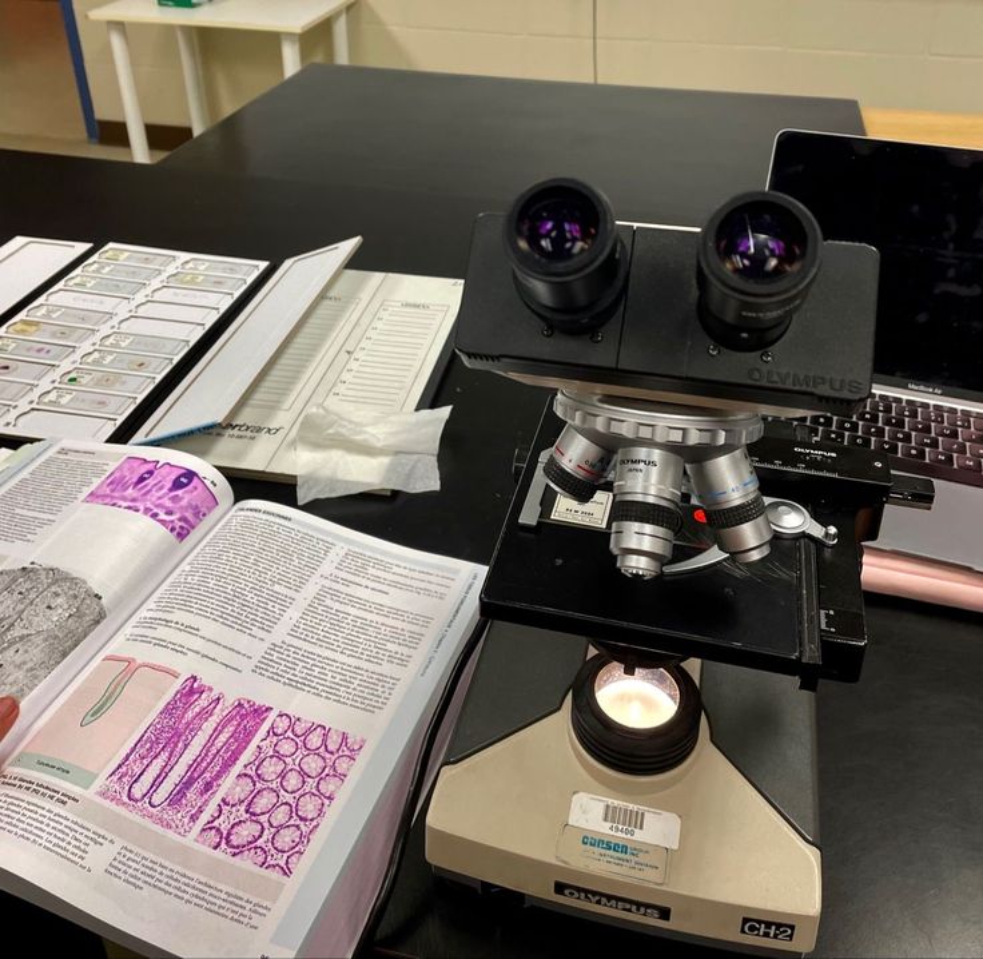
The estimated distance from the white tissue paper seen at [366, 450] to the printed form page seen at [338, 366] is 102 mm.
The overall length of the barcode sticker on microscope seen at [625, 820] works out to 50 mm.
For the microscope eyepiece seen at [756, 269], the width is 46 mm.
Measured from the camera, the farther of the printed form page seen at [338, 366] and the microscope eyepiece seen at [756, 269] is the printed form page.
